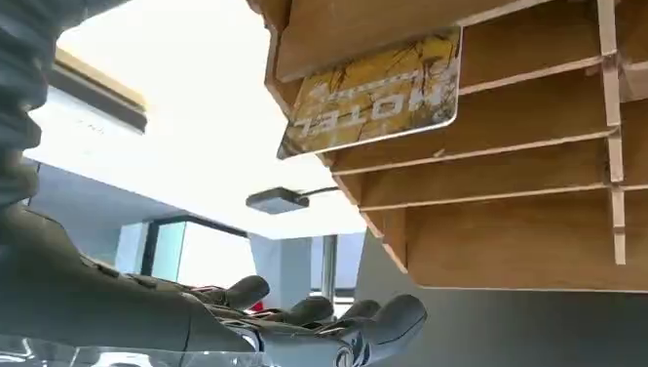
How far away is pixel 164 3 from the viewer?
9.41 inches

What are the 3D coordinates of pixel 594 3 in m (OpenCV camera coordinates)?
(0.073, -0.049, 0.115)

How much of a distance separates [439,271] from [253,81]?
0.183 metres

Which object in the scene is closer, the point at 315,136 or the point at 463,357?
the point at 315,136

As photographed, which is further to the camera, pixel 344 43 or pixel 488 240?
pixel 488 240

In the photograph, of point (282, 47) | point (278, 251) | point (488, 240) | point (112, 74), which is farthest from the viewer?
point (278, 251)

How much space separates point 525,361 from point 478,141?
0.541 feet

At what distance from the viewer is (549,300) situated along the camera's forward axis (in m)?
0.258

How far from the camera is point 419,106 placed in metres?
0.110

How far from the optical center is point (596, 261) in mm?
186

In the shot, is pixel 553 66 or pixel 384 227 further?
pixel 384 227

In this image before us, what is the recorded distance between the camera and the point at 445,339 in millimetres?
276

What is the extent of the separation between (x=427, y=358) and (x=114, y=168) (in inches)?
15.89

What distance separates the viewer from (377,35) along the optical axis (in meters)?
0.134

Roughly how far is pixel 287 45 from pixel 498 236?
5.48 inches

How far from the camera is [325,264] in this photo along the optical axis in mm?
2182

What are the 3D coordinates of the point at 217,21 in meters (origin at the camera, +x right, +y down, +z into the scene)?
(-0.062, -0.094, 0.249)

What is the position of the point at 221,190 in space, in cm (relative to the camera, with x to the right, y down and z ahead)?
(-13.2, 1.0, 54.6)

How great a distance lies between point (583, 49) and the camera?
12.2 centimetres

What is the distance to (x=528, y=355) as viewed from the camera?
247 mm

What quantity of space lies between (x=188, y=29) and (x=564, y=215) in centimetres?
23.2

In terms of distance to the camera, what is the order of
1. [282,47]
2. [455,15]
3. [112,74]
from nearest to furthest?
1. [455,15]
2. [282,47]
3. [112,74]
